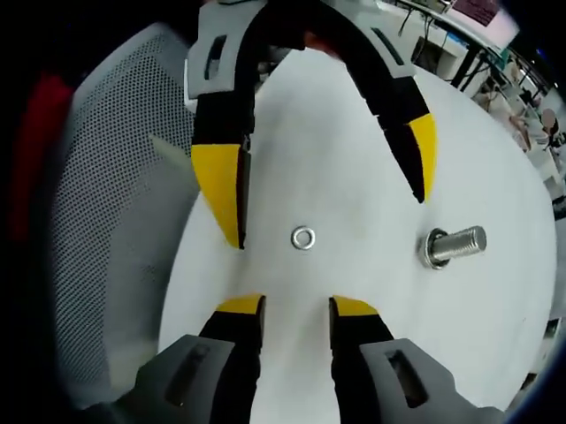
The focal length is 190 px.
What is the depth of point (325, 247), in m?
0.145
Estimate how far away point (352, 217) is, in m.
0.150
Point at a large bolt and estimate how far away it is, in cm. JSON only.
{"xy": [440, 246], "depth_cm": 11.2}
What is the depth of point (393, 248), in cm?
14.1
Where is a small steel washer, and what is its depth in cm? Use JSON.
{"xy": [303, 246], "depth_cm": 14.5}
